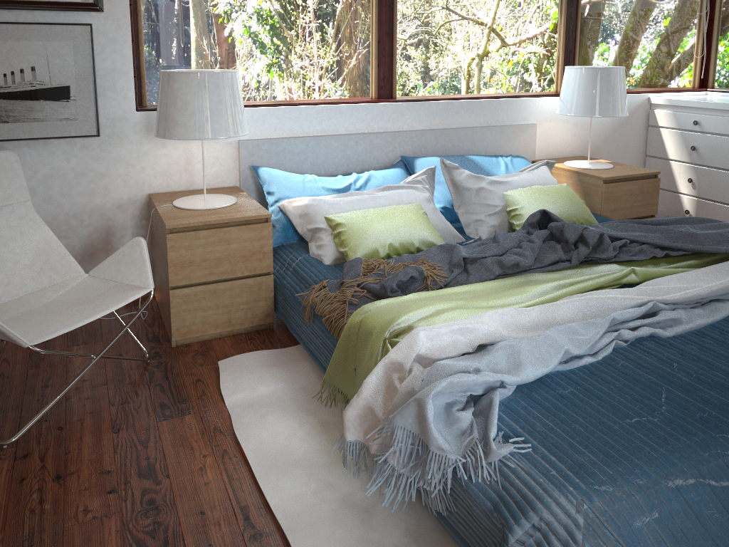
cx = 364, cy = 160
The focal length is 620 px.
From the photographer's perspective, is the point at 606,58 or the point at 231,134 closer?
the point at 231,134

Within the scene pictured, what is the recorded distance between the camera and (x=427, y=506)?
5.03ft

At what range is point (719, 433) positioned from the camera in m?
1.45

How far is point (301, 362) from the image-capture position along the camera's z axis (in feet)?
7.76

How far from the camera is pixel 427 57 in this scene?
367cm

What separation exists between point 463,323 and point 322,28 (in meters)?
2.05

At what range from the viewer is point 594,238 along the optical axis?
2.36 m

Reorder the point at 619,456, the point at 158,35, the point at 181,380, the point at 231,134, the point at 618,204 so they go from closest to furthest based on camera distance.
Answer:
the point at 619,456 → the point at 181,380 → the point at 231,134 → the point at 158,35 → the point at 618,204

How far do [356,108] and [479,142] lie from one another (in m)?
0.82

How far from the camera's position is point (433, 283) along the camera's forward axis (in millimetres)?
2248

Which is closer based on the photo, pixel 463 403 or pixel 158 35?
pixel 463 403

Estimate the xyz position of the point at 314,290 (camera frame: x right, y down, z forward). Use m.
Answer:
(-0.19, 0.48, 2.31)

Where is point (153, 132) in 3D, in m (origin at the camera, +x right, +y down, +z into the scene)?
(-1.00, -0.13, 2.95)

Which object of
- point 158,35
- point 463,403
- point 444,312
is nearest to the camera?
point 463,403

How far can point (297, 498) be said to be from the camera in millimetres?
1634

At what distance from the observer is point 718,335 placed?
195 cm

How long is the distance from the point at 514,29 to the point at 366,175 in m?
1.48

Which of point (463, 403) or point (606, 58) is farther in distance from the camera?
point (606, 58)

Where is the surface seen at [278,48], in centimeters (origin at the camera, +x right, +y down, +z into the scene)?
(-46, -60, 328)

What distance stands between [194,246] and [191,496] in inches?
39.5

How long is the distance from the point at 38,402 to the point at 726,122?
387cm

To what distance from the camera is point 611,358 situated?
1.81 m

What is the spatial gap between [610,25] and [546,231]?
2.32 meters
